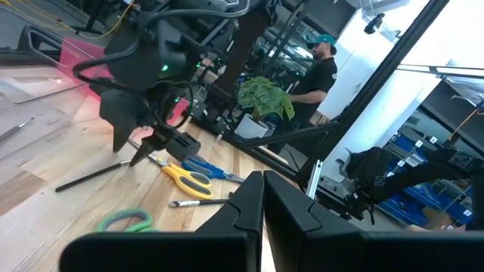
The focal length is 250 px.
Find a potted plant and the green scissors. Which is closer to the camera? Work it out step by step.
Potted plant: pixel (261, 95), depth ~ 77.5 cm
Green scissors: pixel (141, 225), depth ~ 29.9 cm
Comparison: 29.9 < 77.5
Closer to the camera: green scissors
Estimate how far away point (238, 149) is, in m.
0.776
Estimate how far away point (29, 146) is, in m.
0.311
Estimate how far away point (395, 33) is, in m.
3.563
